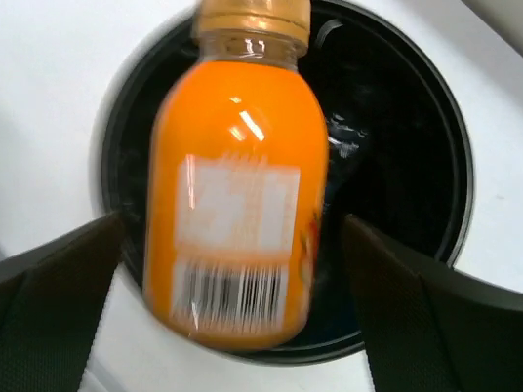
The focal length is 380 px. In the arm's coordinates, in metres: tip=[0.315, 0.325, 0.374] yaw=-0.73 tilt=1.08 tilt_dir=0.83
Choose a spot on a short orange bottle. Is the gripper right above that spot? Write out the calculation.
Short orange bottle: pixel (237, 201)
Spot straight below the gripper: (231, 220)
Error right in the picture ≈ 0.002 m
Error up in the picture ≈ 0.003 m
Picture right, in the arm's axes = (cos(yaw), sin(yaw)) = (cos(-0.73), sin(-0.73)) = (0.745, -0.667)
Picture up, in the arm's axes = (-sin(yaw), cos(yaw)) = (0.667, 0.745)
Move = error right × picture right + error up × picture up = 0.002 × (0.745, -0.667) + 0.003 × (0.667, 0.745) = (0.003, 0.001) m
Goal = tip + move = (0.315, 0.325) + (0.003, 0.001) = (0.318, 0.326) m
Length of the move = √(0.003² + 0.001²) = 0.003 m
Lined up (within 0.02 m)? 0.003 < 0.02, so yes
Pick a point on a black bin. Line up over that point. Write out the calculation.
Black bin: pixel (459, 183)
Spot straight below the gripper: (231, 220)
Error right in the picture ≈ 0.142 m
Error up in the picture ≈ 0.032 m
Picture right, in the arm's axes = (cos(yaw), sin(yaw)) = (cos(-0.73), sin(-0.73)) = (0.745, -0.667)
Picture up, in the arm's axes = (-sin(yaw), cos(yaw)) = (0.667, 0.745)
Move = error right × picture right + error up × picture up = 0.142 × (0.745, -0.667) + 0.032 × (0.667, 0.745) = (0.127, -0.071) m
Goal = tip + move = (0.315, 0.325) + (0.127, -0.071) = (0.442, 0.254) m
Length of the move = √(0.127² + (-0.071)²) = 0.145 m
Lined up before moving (within 0.02 m)? 0.145 ≥ 0.02, so no
